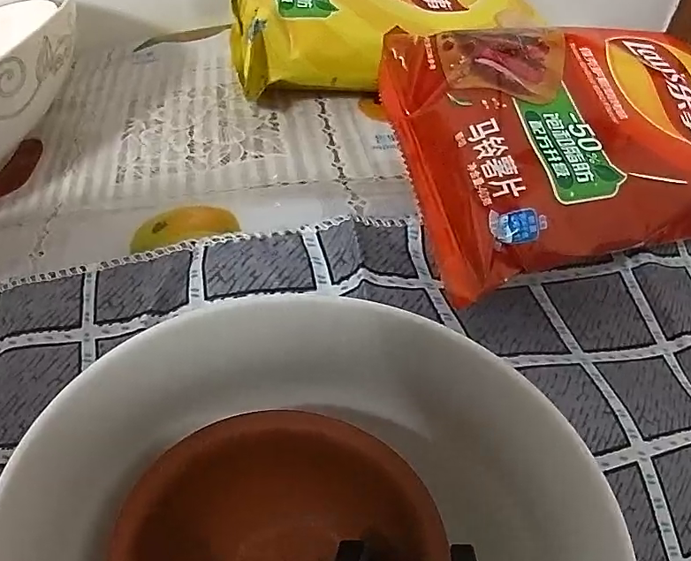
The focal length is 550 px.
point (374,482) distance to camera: 10.3 cm.
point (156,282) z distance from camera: 17.7 cm.
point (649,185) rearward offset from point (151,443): 6.6 cm.
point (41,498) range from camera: 8.6 cm.
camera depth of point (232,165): 23.2 cm.
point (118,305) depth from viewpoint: 17.3 cm.
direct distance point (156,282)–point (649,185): 17.2 cm.
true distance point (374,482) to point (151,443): 4.7 cm.
